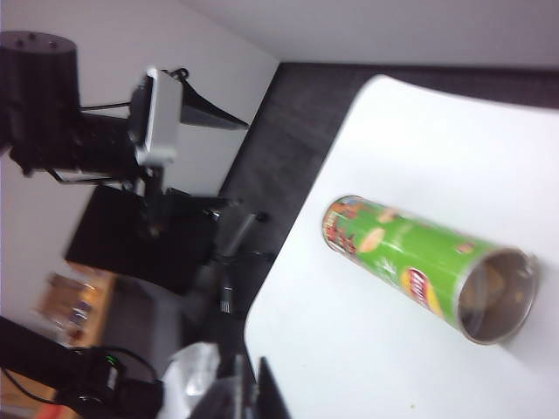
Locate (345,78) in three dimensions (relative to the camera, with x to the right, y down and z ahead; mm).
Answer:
(336, -712, 2192)

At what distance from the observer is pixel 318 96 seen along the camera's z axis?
7.985ft

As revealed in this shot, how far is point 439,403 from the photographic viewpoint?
319mm

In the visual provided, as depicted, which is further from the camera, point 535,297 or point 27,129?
point 27,129

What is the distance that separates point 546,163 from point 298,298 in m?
0.349

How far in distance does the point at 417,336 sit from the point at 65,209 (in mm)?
2968

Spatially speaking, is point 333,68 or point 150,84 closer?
point 150,84

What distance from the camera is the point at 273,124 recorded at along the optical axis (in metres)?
2.959

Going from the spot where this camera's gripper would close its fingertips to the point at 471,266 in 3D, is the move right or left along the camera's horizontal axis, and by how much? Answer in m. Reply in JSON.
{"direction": "right", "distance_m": 0.131}

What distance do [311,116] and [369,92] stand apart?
1.859m

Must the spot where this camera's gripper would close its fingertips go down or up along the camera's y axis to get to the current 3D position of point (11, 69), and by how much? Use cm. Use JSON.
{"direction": "up", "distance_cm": 14.2}

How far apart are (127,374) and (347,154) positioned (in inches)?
18.46

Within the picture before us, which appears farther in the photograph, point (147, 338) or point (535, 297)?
point (147, 338)

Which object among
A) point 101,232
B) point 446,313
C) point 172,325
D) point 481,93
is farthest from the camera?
point 172,325

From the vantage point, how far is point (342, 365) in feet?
1.410

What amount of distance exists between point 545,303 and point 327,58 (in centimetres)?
225.2

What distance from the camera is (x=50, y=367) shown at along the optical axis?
52.5cm

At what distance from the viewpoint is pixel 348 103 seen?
2.065 m

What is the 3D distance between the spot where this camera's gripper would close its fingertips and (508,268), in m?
0.245

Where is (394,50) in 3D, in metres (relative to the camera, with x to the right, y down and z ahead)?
(0.442, -0.636, 1.604)

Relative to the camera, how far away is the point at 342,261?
19.81 inches

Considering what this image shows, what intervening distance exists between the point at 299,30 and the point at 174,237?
1261 mm

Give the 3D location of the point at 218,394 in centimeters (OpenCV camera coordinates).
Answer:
(-1.3, 3.8, 8.1)

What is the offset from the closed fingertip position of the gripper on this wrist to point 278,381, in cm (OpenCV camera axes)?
(0.1, 19.0, 42.6)

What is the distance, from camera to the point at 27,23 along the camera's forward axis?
2.497m

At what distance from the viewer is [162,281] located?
6.765ft

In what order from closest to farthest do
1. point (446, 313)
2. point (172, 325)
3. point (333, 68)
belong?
point (446, 313) < point (333, 68) < point (172, 325)
